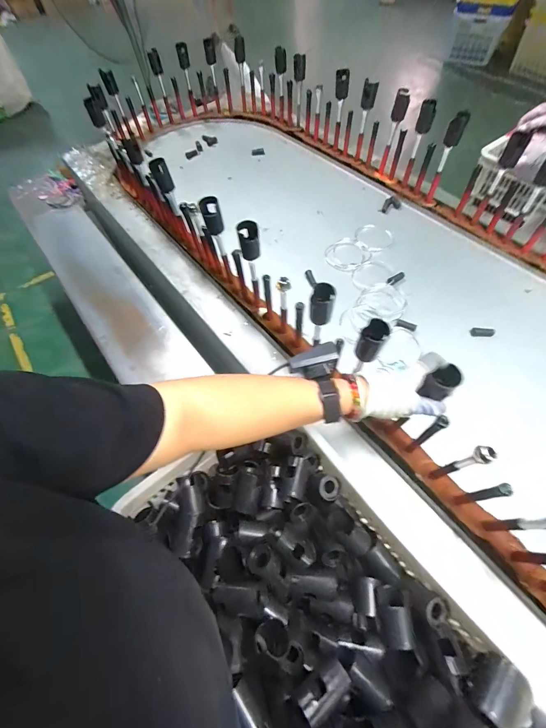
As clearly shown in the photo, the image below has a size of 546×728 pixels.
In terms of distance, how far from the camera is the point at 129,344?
3.634 ft

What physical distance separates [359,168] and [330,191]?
0.134m

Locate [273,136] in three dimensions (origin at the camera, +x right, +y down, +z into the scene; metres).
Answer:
(0.001, -0.863, 1.196)

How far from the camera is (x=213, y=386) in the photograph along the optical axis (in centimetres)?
38.9

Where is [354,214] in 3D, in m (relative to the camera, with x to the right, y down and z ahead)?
(0.257, -0.470, 0.991)

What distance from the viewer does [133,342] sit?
109.8 centimetres

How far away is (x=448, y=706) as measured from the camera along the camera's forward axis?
1.281 ft

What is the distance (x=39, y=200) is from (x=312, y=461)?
1682 millimetres

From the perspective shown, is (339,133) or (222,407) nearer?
(222,407)

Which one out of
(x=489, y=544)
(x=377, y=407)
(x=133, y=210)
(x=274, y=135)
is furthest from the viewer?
(x=274, y=135)

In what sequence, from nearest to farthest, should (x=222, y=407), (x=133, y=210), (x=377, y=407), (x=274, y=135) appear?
(x=222, y=407) < (x=377, y=407) < (x=133, y=210) < (x=274, y=135)

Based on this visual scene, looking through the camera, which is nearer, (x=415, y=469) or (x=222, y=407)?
(x=222, y=407)

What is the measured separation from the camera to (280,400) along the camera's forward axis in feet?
1.324

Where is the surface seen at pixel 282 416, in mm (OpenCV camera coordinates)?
(12, 67, 403)

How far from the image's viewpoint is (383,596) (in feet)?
1.528

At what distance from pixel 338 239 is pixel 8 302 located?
2126 millimetres

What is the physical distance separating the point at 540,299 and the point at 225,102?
4.531ft

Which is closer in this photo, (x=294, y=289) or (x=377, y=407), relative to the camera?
(x=377, y=407)

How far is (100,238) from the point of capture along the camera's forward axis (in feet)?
4.115

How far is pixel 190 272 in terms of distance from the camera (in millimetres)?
895

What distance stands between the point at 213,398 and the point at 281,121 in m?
1.369

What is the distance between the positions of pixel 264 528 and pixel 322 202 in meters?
1.010

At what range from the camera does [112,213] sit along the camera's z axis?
3.460ft
